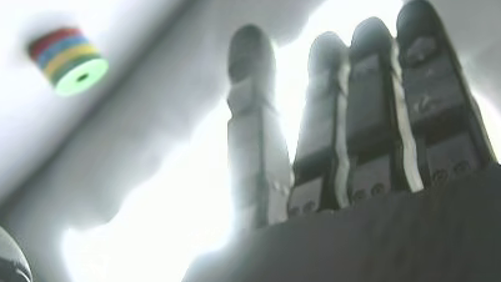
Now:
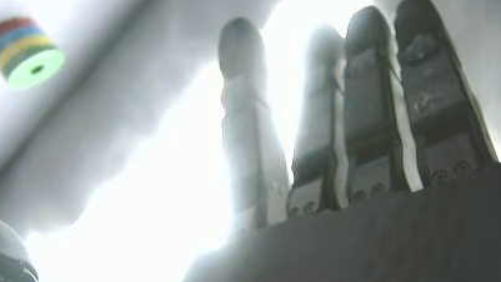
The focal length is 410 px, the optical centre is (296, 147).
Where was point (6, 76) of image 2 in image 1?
[54, 84]
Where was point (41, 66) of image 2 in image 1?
[86, 74]
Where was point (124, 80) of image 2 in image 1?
[160, 85]
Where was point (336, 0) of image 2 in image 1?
[374, 9]
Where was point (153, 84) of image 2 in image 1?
[188, 89]
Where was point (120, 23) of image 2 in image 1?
[158, 29]
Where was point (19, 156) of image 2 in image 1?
[57, 156]
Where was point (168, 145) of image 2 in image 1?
[202, 149]
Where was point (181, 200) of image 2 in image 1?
[214, 203]
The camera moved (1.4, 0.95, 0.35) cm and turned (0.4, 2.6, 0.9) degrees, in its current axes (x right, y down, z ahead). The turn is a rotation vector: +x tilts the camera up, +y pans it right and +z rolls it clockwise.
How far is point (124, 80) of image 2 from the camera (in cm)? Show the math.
In image 1: (160, 85)
Lens distortion: small
Corrected for the turn = (160, 85) rotated by (-0.4, -2.6, -0.9) degrees = (138, 89)
Shift in x = 138 - 124 = 14 px
Pixels from centre = 138 - 296 = -158 px
Depth = (focal length * move right - pixels from centre * move ahead) / shift = (410 * 1.4 - (-158) * 0.35) / 14 = (574 - (-55.3)) / 14 = 629.3 / 14 = 44.9 cm
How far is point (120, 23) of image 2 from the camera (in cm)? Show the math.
In image 1: (158, 29)
Lens distortion: small
Corrected for the turn = (158, 29) rotated by (-0.4, -2.6, -0.9) degrees = (135, 33)
Shift in x = 135 - 120 = 15 px
Pixels from centre = 135 - 296 = -161 px
Depth = (focal length * move right - pixels from centre * move ahead) / shift = (410 * 1.4 - (-161) * 0.35) / 15 = (574 - (-56.35)) / 15 = 630.35 / 15 = 42.0 cm
